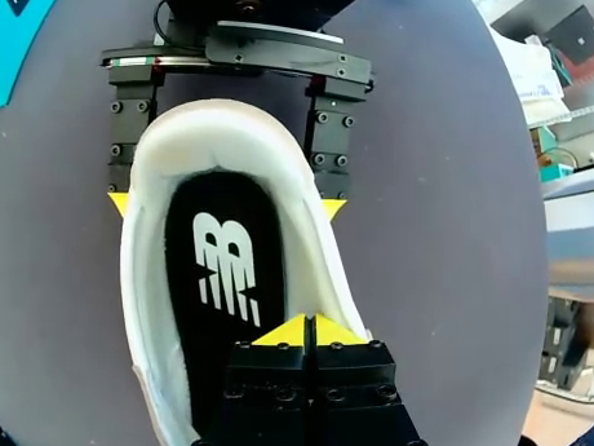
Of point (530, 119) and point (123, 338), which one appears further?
point (530, 119)

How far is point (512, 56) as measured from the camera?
80.8 cm

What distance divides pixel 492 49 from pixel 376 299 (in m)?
0.428

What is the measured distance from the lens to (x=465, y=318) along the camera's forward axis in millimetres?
217

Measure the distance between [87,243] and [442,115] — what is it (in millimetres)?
323

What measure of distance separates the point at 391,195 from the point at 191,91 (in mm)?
172

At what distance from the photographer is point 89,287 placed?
0.467 ft

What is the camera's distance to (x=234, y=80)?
0.181 metres

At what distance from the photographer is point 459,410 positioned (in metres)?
0.210

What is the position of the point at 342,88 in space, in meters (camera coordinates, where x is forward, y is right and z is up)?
(0.112, 0.020, 0.061)

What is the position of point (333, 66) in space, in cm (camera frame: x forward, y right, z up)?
(10.5, 1.6, 6.8)

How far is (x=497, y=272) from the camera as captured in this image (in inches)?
9.23

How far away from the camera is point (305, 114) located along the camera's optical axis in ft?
0.633

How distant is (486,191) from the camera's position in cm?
23.8

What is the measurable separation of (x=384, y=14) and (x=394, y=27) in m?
0.021

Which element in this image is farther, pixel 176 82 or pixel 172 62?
pixel 176 82

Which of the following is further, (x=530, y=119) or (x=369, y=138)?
(x=530, y=119)

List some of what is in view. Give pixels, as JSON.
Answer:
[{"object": "white collar", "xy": [146, 281]}, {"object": "black insole", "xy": [224, 270]}]
